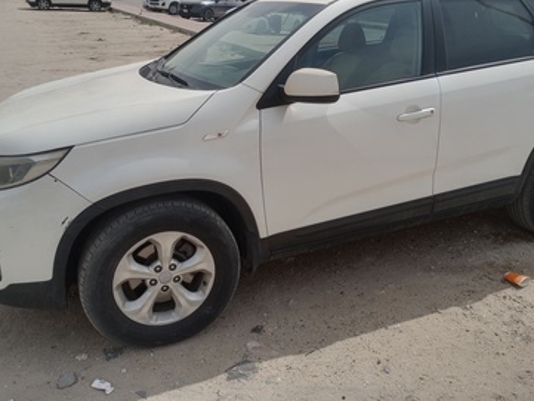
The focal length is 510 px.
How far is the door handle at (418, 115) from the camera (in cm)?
260.6
